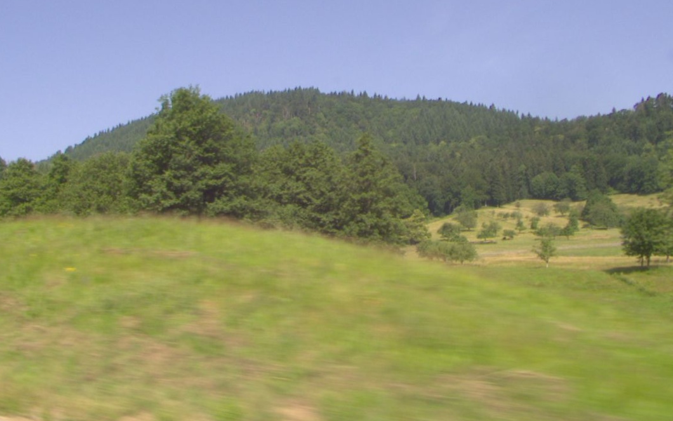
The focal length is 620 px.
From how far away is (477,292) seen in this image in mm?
7963

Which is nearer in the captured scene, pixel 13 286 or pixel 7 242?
pixel 13 286

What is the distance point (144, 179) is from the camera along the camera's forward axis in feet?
163

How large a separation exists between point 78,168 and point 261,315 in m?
78.1

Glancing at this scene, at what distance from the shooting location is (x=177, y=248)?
951 centimetres

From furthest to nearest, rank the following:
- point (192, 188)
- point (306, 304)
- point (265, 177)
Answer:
point (265, 177) → point (192, 188) → point (306, 304)

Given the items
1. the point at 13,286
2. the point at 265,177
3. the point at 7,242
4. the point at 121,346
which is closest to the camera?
the point at 121,346

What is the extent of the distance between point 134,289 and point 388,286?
300 cm

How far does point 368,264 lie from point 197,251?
2.51 metres

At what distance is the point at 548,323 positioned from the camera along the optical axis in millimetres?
6383

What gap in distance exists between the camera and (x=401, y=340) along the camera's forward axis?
5338 mm

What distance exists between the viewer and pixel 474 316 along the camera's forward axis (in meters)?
6.04

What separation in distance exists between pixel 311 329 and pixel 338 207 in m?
59.1

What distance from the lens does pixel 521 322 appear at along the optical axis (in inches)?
250

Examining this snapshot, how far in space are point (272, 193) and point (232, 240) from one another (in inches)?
2297

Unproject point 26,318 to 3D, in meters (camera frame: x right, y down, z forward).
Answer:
(-3.48, 1.16, 6.65)

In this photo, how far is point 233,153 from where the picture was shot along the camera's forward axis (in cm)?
5968

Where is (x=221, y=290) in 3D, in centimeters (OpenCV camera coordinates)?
(-133, 88, 704)

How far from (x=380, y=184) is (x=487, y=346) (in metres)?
52.6

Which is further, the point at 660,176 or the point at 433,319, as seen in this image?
the point at 660,176

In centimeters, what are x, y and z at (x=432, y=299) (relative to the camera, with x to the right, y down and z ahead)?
(105, 95, 701)

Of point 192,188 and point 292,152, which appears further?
point 292,152

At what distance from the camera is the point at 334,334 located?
18.2 feet
